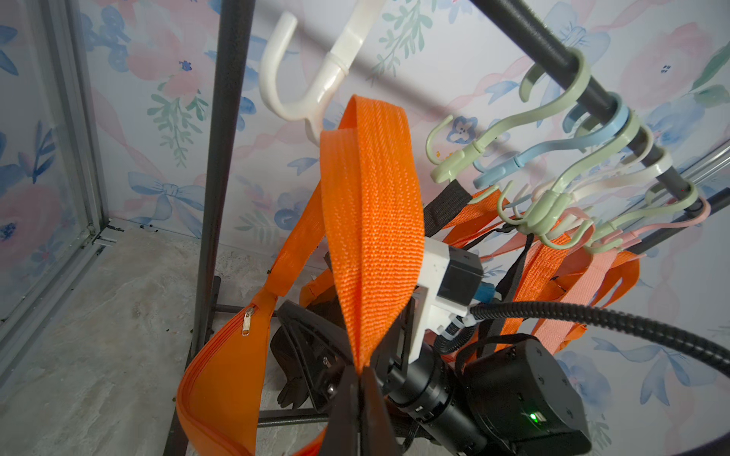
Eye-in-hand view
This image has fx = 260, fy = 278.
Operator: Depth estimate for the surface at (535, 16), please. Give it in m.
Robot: 0.162 m.
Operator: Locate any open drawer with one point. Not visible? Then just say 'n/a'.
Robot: n/a
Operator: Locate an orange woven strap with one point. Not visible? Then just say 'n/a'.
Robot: (371, 206)
